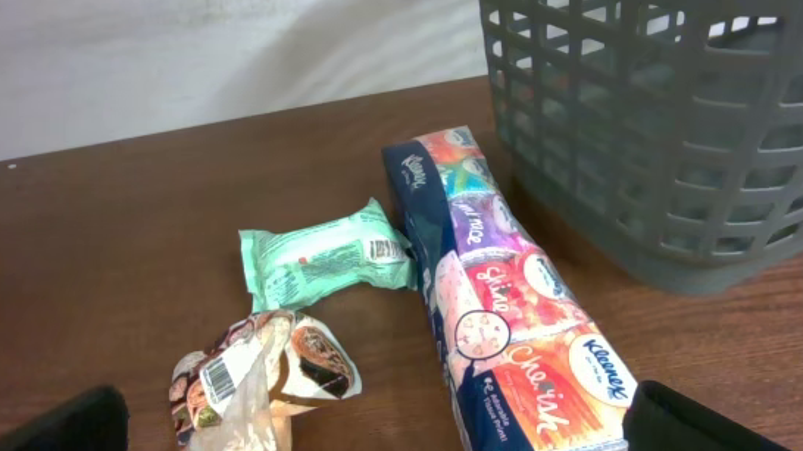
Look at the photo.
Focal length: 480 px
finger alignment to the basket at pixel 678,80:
Right: 0.122 meters, up: 0.045 meters.
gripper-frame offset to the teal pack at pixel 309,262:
Left: 0.055 meters, down: 0.078 meters, forward: 0.206 meters.
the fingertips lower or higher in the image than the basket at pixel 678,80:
Lower.
